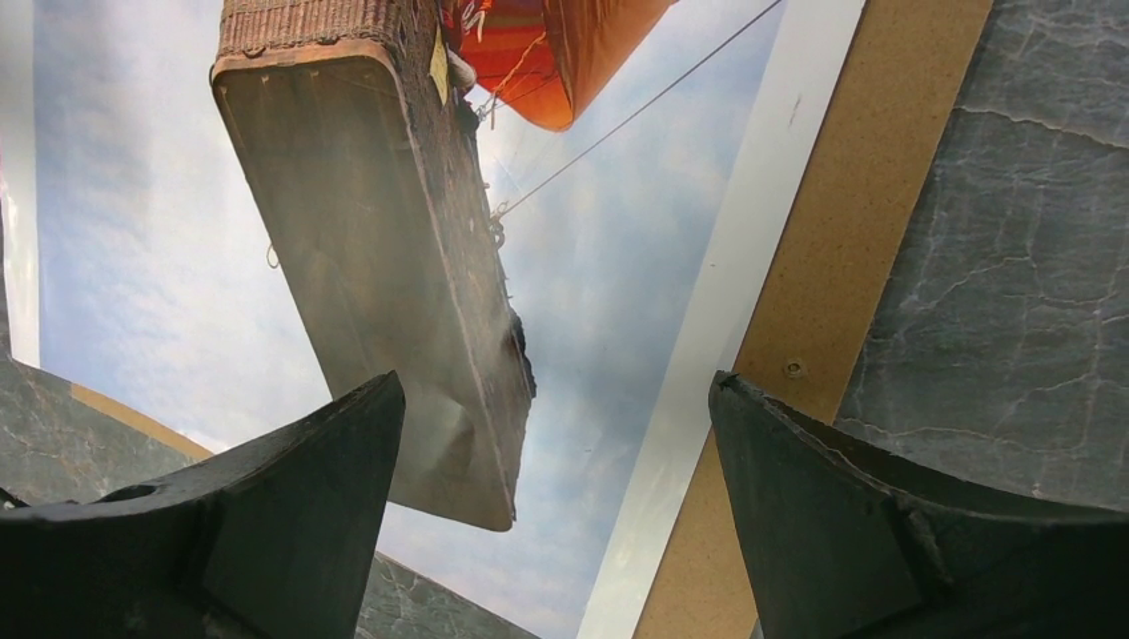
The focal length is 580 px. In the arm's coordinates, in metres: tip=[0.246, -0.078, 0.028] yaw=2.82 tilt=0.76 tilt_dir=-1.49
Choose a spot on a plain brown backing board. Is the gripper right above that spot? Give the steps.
Plain brown backing board: at (915, 36)
Going straight down, the gripper lands at: (580, 365)
Error right in the image ≈ 0.077 m
Error up in the image ≈ 0.083 m
Image right, in the arm's axes = (cos(yaw), sin(yaw)) = (cos(2.82), sin(2.82)) = (-0.949, 0.316)
Image up, in the arm's axes = (-sin(yaw), cos(yaw)) = (-0.316, -0.949)
Move = error right × image right + error up × image up = 0.077 × (-0.949, 0.316) + 0.083 × (-0.316, -0.949) = (-0.099, -0.054) m
Target = tip + move = (0.246, -0.078) + (-0.099, -0.054) = (0.147, -0.132) m
Length of the move = √((-0.099)² + (-0.054)²) = 0.113 m
Lined up (within 0.02 m)? 0.113 ≥ 0.02, so no
